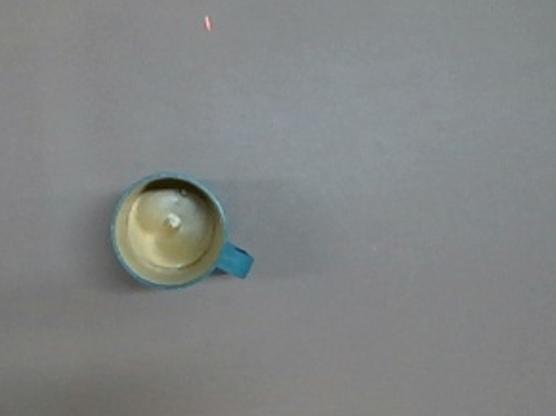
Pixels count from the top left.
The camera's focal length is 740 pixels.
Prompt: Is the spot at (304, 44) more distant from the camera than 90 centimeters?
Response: no

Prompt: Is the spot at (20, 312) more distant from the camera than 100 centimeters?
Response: no

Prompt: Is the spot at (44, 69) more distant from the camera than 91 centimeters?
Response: no

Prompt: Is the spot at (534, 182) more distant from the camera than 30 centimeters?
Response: yes

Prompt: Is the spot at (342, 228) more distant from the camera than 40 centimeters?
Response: yes

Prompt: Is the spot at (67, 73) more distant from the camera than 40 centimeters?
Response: yes

